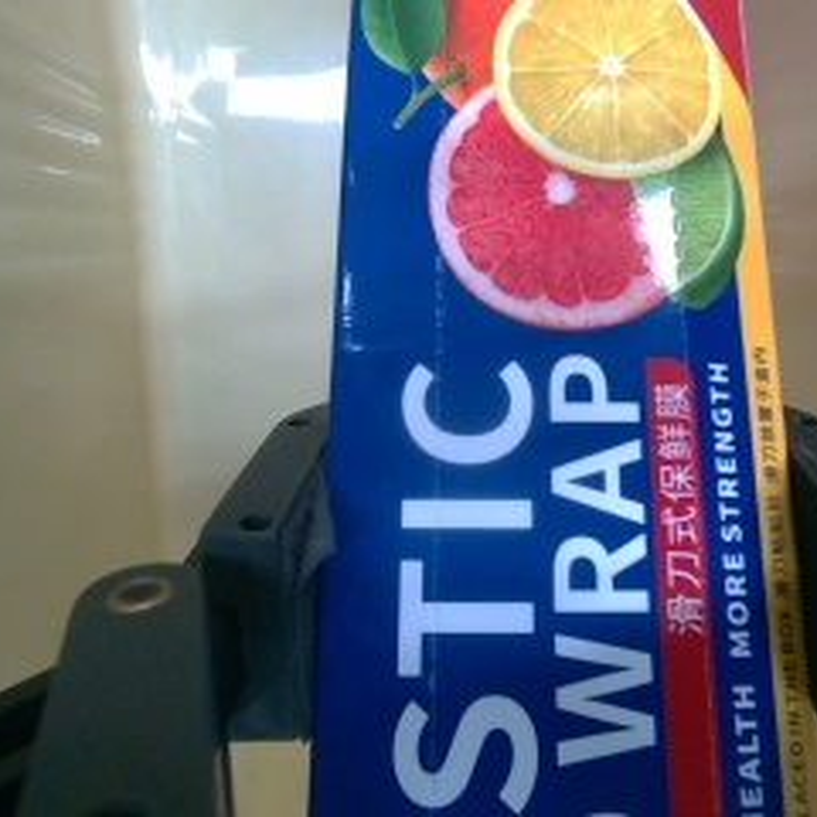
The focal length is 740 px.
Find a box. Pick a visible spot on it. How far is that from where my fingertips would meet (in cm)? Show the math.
Where the fingertips would meet: pixel (533, 458), depth: about 11.4 cm
Box: pixel (549, 512), depth: about 8.2 cm
Ahead = object depth - fingertip depth = 8.2 - 11.4 = -3.2 cm
Right of the fingertips: about -0.1 cm
Down from the fingertips: about 0.4 cm
Total distance = sqrt(ahead^2 + right^2 + down^2) = sqrt((-3.2)^2 + (-0.1)^2 + 0.4^2) = 3.2 cm
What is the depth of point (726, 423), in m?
0.08
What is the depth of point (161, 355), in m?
0.21
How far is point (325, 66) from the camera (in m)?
0.20
